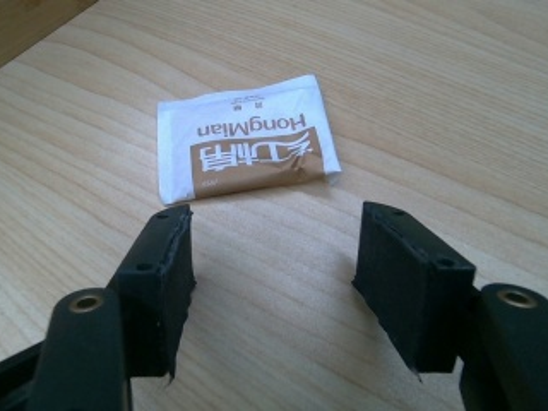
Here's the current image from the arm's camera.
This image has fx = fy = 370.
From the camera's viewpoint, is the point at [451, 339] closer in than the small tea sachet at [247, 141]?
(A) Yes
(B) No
(A) Yes
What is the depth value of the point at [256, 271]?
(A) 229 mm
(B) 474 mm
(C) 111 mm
(C) 111 mm
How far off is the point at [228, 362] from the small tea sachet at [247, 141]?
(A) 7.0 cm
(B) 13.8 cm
(A) 7.0 cm
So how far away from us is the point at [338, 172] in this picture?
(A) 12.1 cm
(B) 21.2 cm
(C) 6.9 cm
(A) 12.1 cm
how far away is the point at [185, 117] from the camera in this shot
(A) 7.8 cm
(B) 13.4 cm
(B) 13.4 cm
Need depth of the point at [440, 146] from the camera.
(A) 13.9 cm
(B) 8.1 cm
(A) 13.9 cm
